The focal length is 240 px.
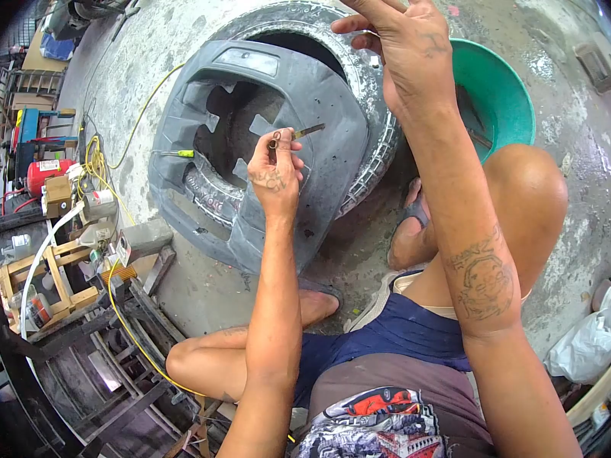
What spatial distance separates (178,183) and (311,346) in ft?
1.68

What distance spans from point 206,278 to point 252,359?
2.213ft

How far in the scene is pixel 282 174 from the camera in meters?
0.32

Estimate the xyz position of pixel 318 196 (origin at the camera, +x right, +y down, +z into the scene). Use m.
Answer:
(0.023, -0.057, 0.412)

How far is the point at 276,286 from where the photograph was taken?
320 mm

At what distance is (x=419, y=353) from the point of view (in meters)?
0.30

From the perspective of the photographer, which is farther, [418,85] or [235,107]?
[235,107]

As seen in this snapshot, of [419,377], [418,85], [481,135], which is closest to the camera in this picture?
[418,85]

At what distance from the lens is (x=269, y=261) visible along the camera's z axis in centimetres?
32.4

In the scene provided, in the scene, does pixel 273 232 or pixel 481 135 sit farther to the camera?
pixel 481 135

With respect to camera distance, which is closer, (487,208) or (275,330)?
(487,208)

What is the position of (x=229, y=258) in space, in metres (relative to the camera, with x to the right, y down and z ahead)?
(-0.162, 0.064, 0.480)

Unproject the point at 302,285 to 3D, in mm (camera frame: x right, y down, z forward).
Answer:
(-9, 171, 699)

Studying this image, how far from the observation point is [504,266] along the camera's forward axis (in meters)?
0.15

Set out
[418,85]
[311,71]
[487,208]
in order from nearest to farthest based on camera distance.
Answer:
[418,85] → [487,208] → [311,71]

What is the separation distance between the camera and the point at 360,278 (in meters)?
0.68

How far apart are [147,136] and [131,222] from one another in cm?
47.9

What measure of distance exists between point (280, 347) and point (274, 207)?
0.20 m

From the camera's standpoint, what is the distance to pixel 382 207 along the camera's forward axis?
2.045ft

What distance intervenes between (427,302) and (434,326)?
0.130 feet

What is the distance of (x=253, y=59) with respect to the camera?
0.35m

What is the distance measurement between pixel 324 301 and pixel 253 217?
0.34 meters

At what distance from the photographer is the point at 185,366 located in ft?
1.25
